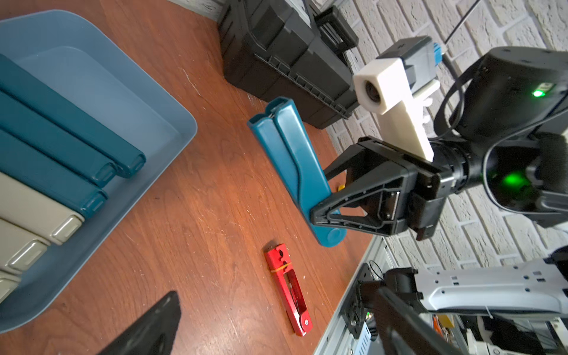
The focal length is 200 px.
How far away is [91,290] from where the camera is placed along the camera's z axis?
20.1 centimetres

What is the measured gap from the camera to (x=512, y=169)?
0.202 metres

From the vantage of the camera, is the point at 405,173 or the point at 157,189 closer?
the point at 405,173

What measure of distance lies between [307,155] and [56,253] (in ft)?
0.840

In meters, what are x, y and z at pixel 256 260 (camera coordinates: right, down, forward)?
(-0.041, 0.127, 0.347)

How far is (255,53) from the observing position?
0.384 metres

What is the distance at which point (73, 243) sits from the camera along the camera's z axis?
0.662ft

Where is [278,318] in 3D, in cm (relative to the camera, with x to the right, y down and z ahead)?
(-0.2, 21.7, 33.9)

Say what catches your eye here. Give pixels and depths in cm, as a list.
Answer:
- red slotted pliers [289,292]: 34.8 cm
- light blue storage box [92,92]: 25.9 cm

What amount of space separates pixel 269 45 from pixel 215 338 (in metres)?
0.459

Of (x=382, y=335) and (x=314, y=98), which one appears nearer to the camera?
(x=382, y=335)

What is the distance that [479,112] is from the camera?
0.613 ft

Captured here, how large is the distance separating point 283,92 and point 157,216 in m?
0.387

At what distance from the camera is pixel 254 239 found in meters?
0.358

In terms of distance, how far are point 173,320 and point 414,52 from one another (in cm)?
21.9

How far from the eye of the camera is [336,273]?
48.9 cm

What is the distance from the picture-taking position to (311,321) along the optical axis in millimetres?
385

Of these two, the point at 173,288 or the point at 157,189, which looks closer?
the point at 173,288
